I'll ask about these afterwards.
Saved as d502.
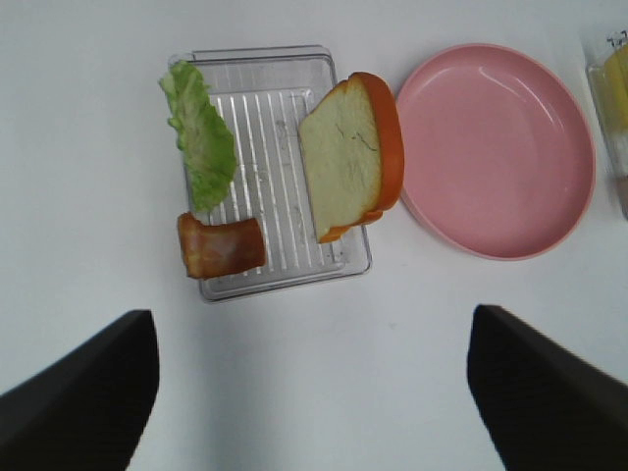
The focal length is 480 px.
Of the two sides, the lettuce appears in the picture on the left.
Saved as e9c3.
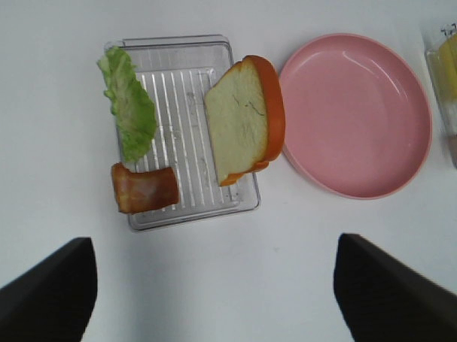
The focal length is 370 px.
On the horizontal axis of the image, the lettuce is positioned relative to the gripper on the left.
